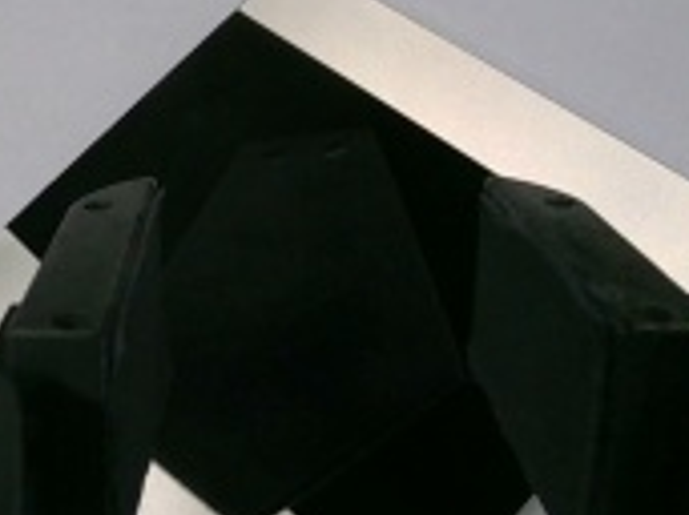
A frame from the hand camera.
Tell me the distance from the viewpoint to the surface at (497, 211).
9.7 centimetres
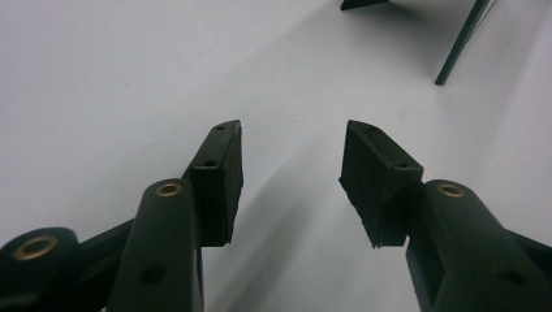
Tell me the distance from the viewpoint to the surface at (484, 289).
4.4 centimetres
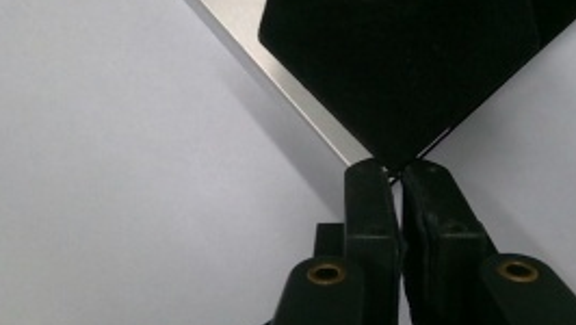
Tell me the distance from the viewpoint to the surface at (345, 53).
9.6 centimetres
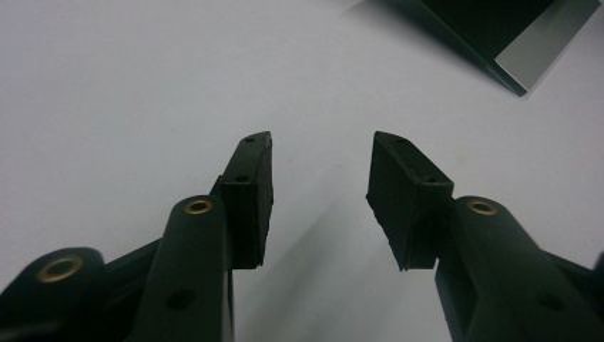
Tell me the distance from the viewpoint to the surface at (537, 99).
19.4 centimetres
